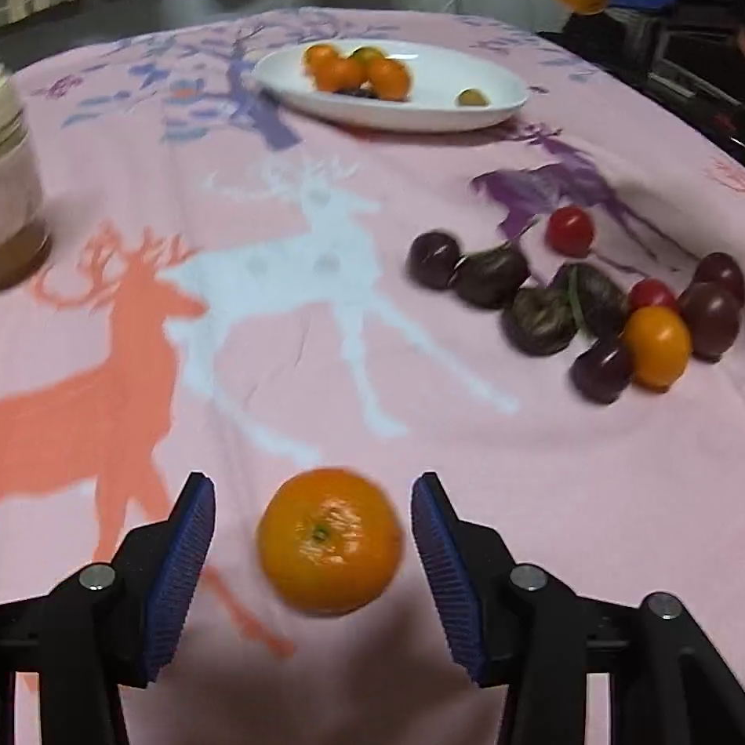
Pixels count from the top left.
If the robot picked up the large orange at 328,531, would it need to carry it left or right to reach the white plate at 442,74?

right

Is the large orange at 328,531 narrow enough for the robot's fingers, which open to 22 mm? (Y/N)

N

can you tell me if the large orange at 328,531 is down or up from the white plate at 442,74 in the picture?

down

